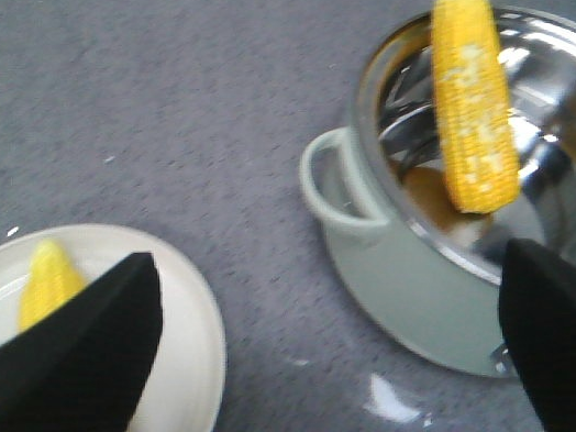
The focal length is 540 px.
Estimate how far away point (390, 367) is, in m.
0.376
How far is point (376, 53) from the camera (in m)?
0.377
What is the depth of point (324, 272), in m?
0.412
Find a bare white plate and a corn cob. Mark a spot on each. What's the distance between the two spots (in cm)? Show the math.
Bare white plate: pixel (181, 398), depth: about 33.8 cm
Corn cob: pixel (472, 101), depth: about 37.3 cm
Gap across the image: about 26.5 cm
Depth gap = 37.3 - 33.8 = 3.5 cm
Distance = sqrt(gap across the image^2 + depth gap^2) = sqrt(26.5^2 + 3.5^2) = 26.7 cm
